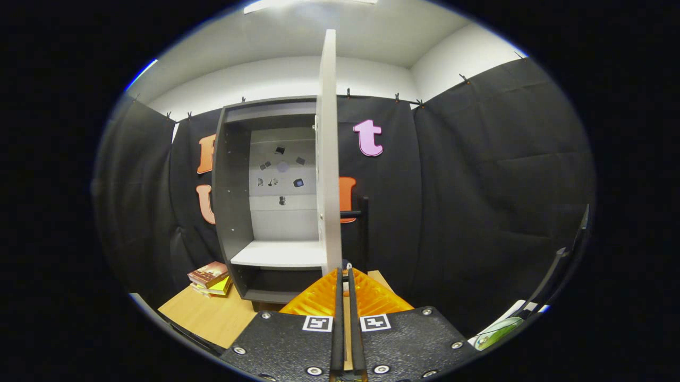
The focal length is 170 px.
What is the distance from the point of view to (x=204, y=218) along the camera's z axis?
0.84 metres

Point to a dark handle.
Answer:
[359, 214]

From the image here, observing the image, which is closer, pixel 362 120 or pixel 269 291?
pixel 269 291

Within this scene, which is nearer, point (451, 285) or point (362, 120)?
point (451, 285)

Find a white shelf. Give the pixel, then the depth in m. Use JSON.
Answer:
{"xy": [278, 254], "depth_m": 0.549}

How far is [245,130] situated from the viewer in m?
0.63

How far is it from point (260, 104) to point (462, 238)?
1.15m

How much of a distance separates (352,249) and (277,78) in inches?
64.29

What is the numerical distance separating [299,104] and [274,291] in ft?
2.61

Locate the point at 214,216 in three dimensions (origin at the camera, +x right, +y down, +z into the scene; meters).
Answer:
(-0.402, 0.067, 0.427)

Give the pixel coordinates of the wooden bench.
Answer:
(207, 315)

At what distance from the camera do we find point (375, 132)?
1.01 metres

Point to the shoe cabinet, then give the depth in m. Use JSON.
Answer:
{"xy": [250, 212], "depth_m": 0.716}

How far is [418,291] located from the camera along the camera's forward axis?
100.0 cm

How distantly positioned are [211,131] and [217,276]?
3.432 ft

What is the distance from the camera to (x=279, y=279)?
644 mm

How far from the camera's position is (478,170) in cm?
66.9

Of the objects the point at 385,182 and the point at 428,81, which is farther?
the point at 428,81

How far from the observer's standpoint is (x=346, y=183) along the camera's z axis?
0.99m

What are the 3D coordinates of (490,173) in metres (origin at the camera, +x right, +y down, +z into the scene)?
(0.693, -0.132, 0.602)

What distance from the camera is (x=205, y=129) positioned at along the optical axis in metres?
0.84
